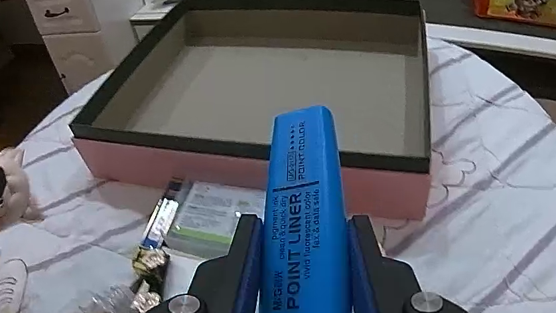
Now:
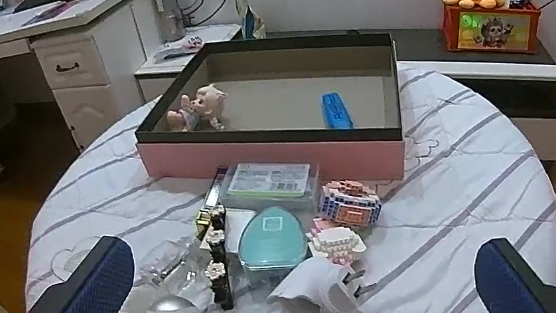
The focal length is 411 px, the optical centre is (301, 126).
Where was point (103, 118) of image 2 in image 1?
[92, 67]
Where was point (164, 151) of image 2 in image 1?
[107, 152]
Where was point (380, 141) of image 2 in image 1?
[397, 172]
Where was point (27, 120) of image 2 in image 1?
[25, 62]
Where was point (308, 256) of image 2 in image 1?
out of view
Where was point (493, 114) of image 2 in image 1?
[546, 127]
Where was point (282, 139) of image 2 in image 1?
[255, 155]
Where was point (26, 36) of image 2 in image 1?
out of view
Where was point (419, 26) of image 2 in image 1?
out of view
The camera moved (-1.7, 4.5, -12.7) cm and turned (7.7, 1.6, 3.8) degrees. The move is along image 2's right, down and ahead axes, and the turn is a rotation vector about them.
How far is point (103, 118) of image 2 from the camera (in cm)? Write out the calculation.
In image 1: (92, 67)
Lens distortion: too large to triangulate
Depth by eye ~ 134.6 cm
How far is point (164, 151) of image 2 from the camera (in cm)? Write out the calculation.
In image 1: (107, 152)
Lens distortion: too large to triangulate
Depth by eye ~ 41.9 cm
